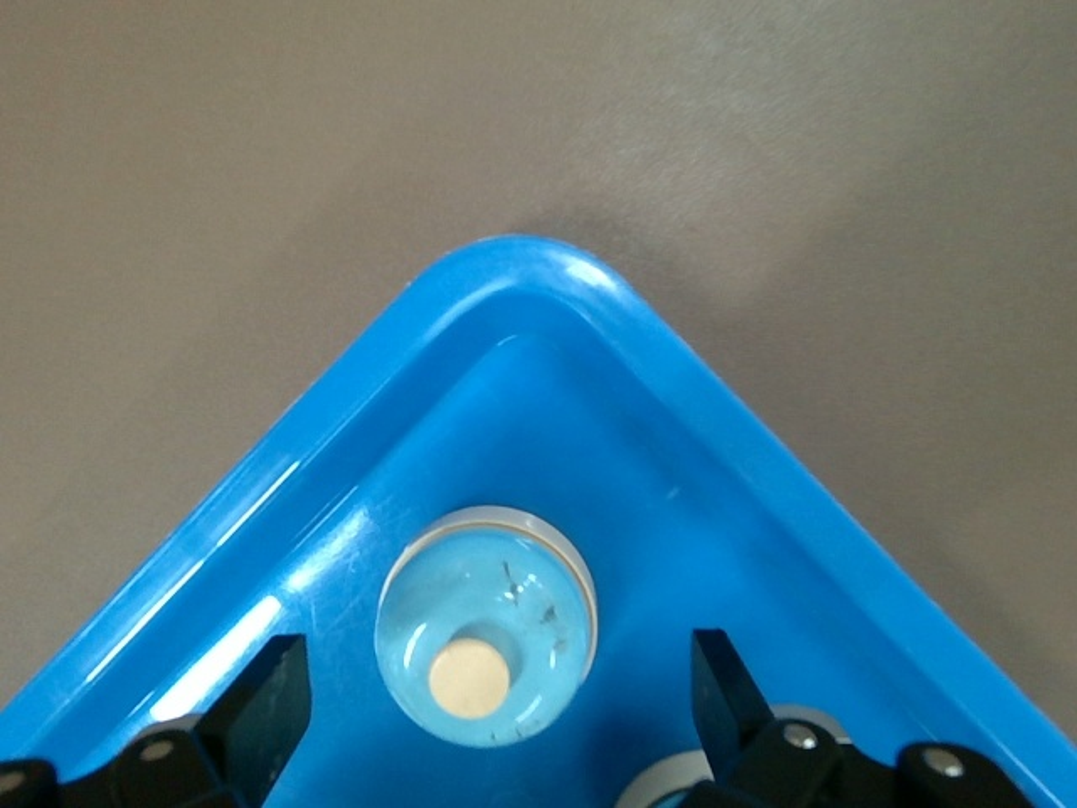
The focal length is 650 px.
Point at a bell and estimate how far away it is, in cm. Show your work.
Location: (485, 628)
Edges: (425, 730), (548, 525)
Apparent size = sqrt((548 - 425)**2 + (730 - 525)**2) = 239 px
True size ~ 6.1 cm
Distance from the camera = focal length * true size / apparent size = 650 * 6.1 / 239 = 16.6 cm
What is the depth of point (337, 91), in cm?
18.5
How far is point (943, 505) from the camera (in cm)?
18.8
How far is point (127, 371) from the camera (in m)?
0.197
